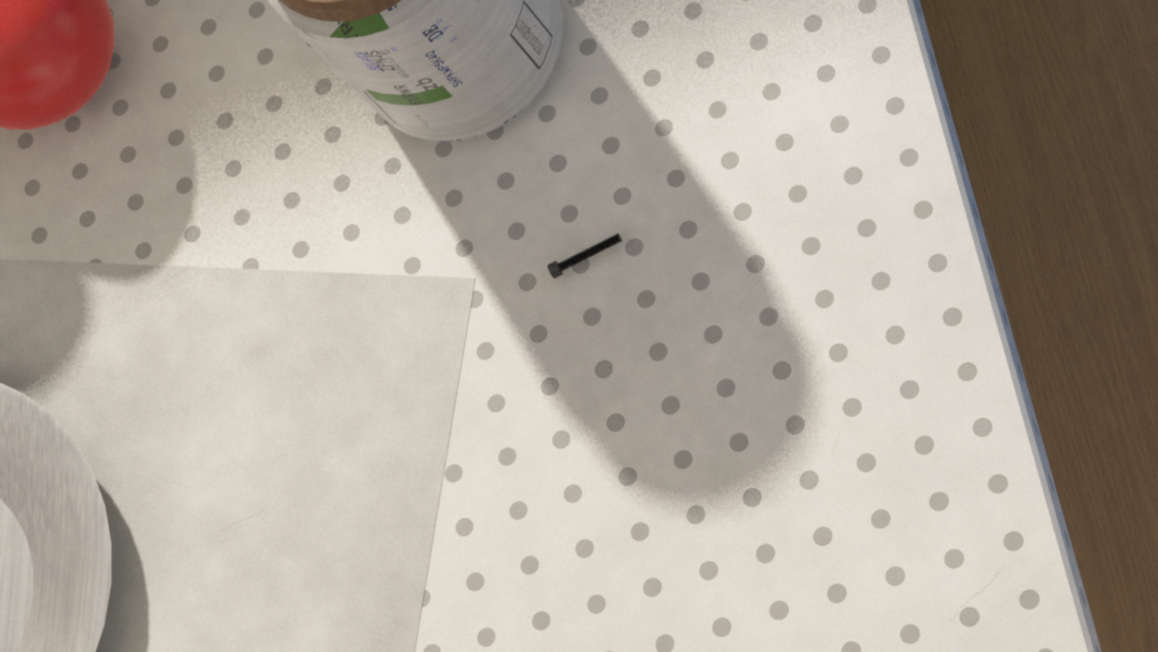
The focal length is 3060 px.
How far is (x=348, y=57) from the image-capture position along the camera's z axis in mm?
1137

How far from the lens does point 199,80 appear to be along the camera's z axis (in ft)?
4.145

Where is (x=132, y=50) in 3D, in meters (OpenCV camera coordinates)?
(-0.186, -0.115, 1.279)

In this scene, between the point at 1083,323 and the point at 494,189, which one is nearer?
the point at 494,189

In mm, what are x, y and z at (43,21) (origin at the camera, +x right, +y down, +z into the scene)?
(-214, -122, 1221)

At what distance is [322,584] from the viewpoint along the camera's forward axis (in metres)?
1.173

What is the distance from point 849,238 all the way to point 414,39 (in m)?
0.179

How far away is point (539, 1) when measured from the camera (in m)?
1.184

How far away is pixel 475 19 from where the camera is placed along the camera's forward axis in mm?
1139

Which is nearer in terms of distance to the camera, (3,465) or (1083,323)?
(3,465)

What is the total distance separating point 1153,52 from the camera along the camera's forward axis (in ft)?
6.474

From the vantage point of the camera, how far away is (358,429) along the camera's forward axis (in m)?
1.189

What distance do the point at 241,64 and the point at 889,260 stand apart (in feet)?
0.960

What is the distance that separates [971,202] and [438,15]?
0.212 m

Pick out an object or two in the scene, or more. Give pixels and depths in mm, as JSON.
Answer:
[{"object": "bolt", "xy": [582, 256], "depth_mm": 1177}]

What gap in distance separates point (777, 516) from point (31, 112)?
1.155ft

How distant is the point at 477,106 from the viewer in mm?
1184
